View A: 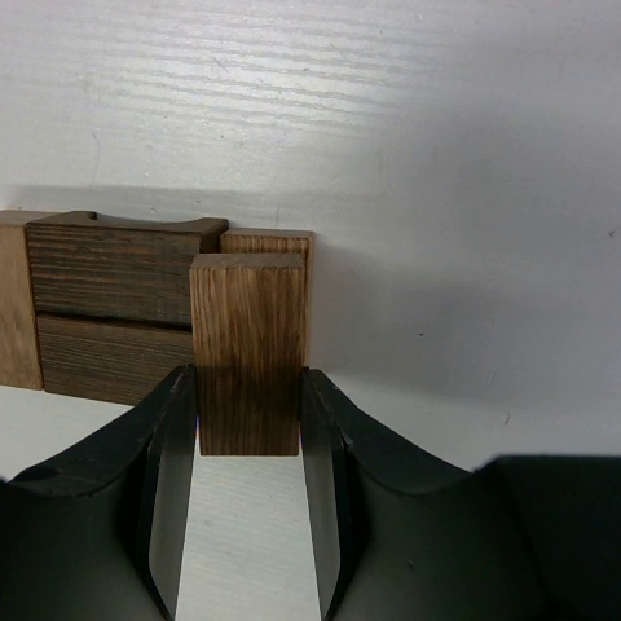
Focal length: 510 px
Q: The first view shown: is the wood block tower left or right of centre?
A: Left
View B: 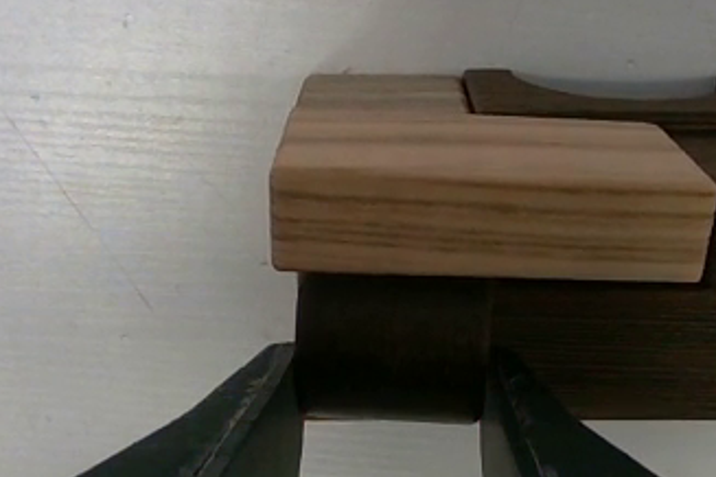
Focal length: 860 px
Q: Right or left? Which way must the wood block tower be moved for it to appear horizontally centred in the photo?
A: Left
